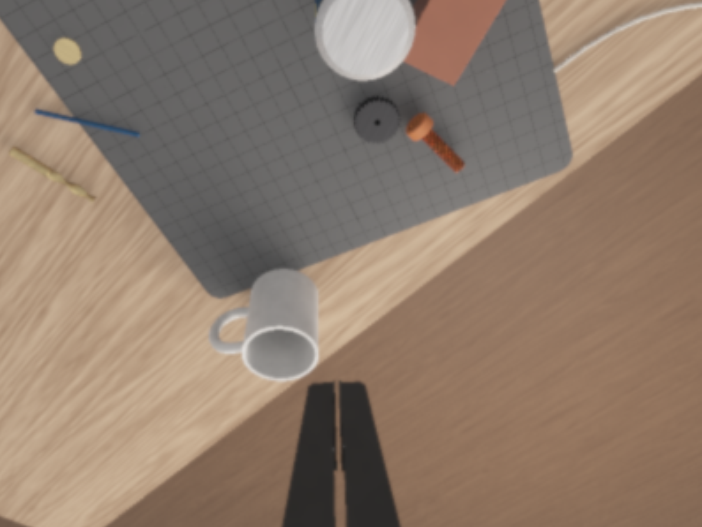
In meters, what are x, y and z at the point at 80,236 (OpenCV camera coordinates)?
(-0.256, -0.027, 0.492)

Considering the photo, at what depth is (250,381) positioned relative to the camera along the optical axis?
624 mm

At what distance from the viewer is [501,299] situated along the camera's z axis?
5.750ft

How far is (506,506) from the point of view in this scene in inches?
98.45

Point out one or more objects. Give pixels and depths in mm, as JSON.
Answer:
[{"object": "coin", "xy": [68, 50], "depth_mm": 388}, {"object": "can", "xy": [361, 16], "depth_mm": 265}, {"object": "mug", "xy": [269, 310], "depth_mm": 481}, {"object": "bolt", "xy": [434, 140], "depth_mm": 437}, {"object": "gear", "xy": [377, 119], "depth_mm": 428}, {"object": "block", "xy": [453, 18], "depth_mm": 364}]

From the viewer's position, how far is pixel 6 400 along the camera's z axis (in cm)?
62.3

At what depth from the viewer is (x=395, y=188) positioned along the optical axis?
18.90 inches

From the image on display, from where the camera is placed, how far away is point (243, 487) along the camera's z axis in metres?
2.314

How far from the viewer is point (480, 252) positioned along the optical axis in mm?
1632

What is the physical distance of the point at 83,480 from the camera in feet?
2.375

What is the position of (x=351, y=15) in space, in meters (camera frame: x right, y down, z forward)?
(0.000, -0.128, 0.264)
